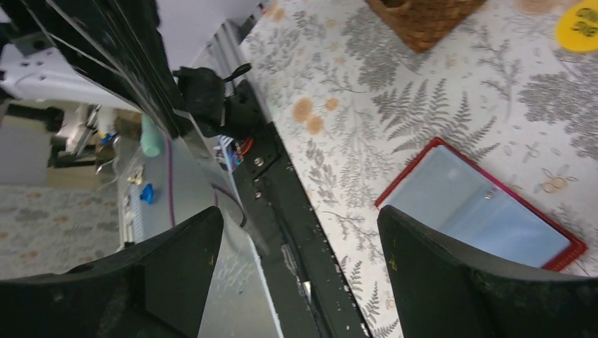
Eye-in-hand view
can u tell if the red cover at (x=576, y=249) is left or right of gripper For the red cover at (x=576, y=249), it's right.
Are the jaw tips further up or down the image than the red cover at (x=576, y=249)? In the image, the jaw tips appear further up.
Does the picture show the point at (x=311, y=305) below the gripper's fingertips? Yes.
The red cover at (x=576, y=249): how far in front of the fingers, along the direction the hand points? Still 2.5 cm.
